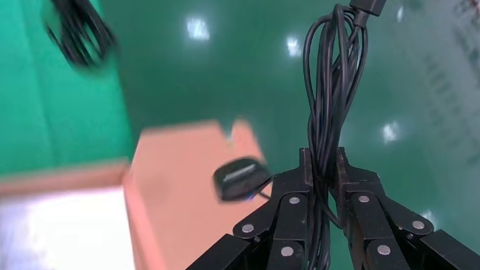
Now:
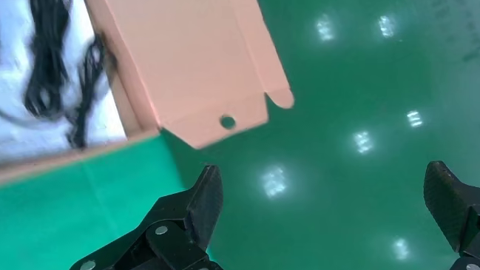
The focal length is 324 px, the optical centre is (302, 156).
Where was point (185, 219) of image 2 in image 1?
on the gripper
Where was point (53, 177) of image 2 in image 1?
out of view
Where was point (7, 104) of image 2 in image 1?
out of view
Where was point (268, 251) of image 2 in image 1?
out of view
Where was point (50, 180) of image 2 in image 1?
out of view
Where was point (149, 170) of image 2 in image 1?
out of view
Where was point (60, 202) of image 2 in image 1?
out of view
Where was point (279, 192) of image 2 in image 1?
out of view
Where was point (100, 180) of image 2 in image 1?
out of view
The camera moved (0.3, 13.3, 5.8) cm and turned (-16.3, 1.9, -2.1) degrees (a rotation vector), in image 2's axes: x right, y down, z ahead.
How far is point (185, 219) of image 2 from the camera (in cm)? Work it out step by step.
Same point in image 1: it moves with the camera, so can't triangulate
Estimated depth ~ 10.8 cm
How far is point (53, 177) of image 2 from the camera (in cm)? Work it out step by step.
Same point in image 1: out of view, so can't triangulate
Estimated depth ~ 37.6 cm
